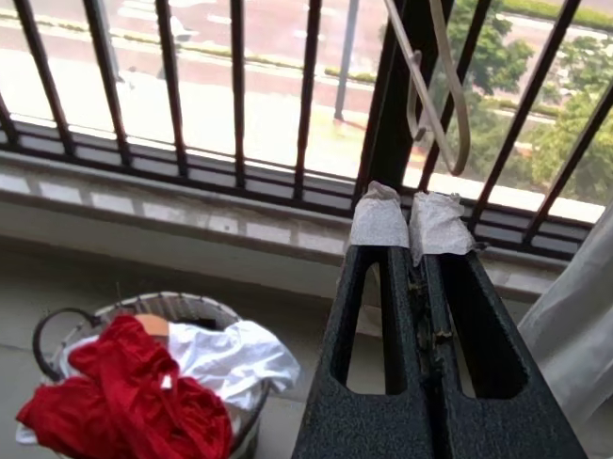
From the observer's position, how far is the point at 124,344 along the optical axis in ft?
3.533

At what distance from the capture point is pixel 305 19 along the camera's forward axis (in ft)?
3.405

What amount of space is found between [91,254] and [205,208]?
1.234ft

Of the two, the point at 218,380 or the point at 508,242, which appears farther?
the point at 508,242

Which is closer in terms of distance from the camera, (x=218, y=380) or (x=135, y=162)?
(x=218, y=380)

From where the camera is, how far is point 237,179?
1.358 metres

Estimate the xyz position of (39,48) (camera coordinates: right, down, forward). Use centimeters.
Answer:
(-49.8, -34.1, 119.2)

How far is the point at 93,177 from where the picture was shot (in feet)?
4.714

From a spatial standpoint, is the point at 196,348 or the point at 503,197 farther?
the point at 503,197

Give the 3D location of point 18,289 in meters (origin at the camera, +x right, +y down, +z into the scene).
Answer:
(-0.707, 0.148, 1.574)

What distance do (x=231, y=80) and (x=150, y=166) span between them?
1.138 feet

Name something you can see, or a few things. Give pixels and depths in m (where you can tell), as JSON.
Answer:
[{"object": "off-white hanger", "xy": [462, 128]}, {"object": "basket", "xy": [162, 304], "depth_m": 1.201}, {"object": "red garment", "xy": [134, 407], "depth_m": 1.013}]

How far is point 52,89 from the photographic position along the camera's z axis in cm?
126.9

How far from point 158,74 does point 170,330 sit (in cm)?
48.8

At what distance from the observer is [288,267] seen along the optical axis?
1.450 metres

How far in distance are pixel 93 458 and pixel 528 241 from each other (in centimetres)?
95.6

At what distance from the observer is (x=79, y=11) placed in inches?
44.04

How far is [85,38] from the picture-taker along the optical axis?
1.167 meters
